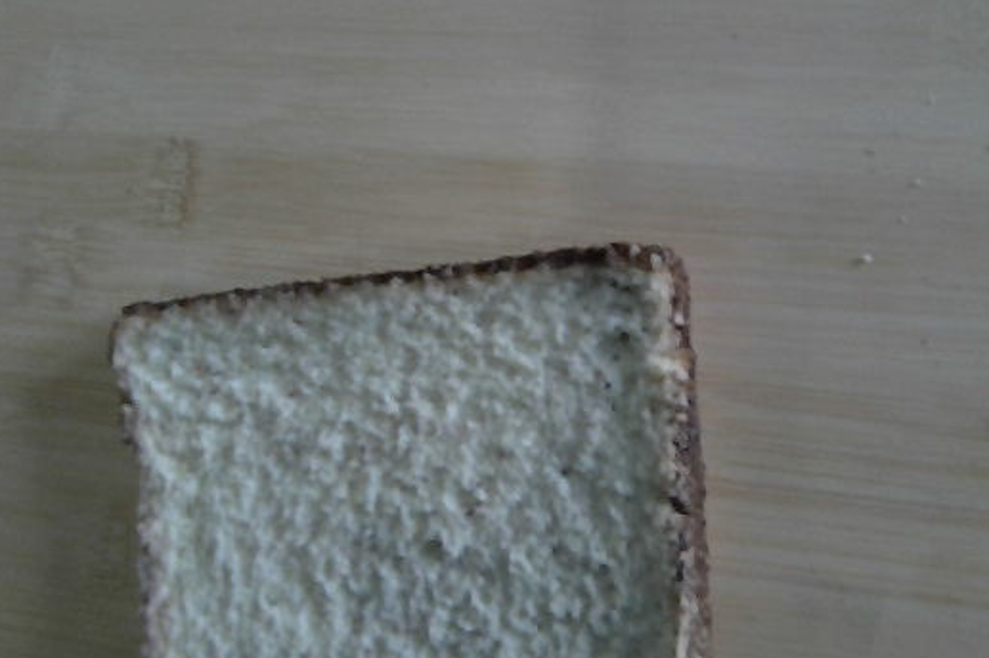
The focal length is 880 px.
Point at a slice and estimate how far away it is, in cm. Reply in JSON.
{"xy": [421, 500], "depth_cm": 14.6}
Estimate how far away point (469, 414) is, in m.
0.146
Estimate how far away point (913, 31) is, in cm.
16.5
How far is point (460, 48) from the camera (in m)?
0.181
